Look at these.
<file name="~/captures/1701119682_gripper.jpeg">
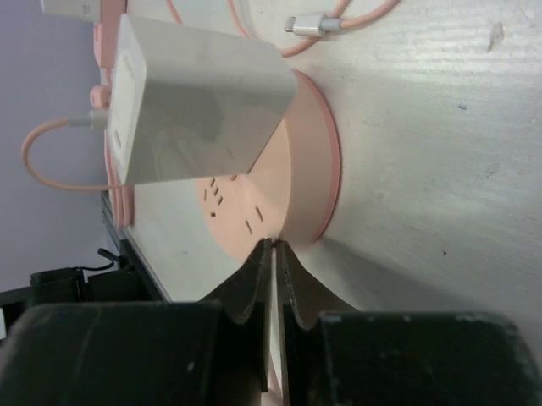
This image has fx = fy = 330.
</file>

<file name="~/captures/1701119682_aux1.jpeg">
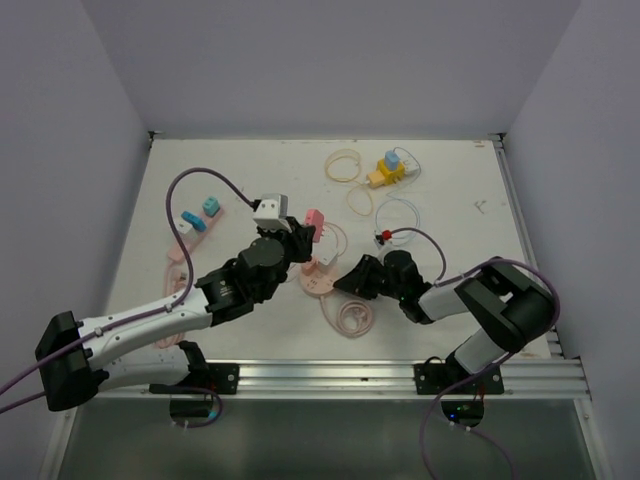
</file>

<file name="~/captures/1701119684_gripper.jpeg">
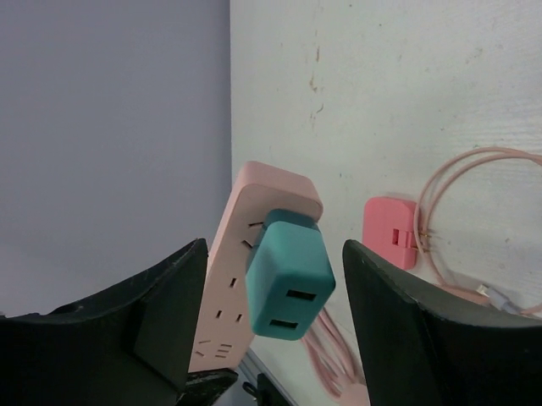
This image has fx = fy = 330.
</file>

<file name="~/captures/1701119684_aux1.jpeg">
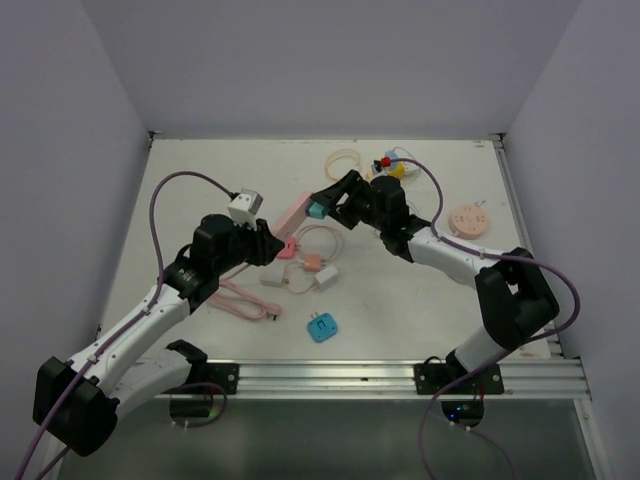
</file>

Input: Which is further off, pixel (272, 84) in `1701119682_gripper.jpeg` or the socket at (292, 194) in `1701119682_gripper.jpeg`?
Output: The socket at (292, 194) in `1701119682_gripper.jpeg`.
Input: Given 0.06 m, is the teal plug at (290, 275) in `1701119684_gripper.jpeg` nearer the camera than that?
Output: Nope.
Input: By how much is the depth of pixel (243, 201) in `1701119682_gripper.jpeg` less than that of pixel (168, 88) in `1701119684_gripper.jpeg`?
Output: 0.49 m.
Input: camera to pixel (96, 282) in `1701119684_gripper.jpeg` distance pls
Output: Roughly 0.63 m.
